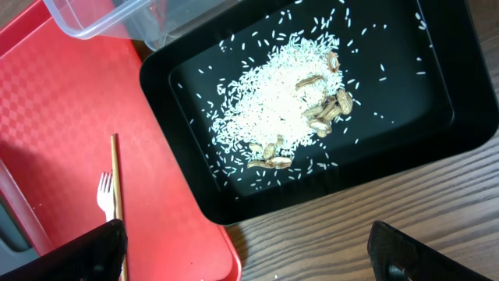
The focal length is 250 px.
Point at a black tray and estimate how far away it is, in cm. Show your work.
Position in the image: (439, 104)
Edges: (165, 135), (475, 38)
Apparent size = √((475 - 165)² + (135 - 38)²) = 325 px
Real size ≈ 27.2 cm
Distance = focal length · real size / apparent size = 250 · 27.2 / 325 = 20.9 cm
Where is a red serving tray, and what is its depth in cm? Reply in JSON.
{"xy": [73, 101], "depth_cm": 31.6}
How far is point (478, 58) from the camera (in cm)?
18.8
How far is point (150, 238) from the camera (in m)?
0.336
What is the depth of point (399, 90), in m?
0.235
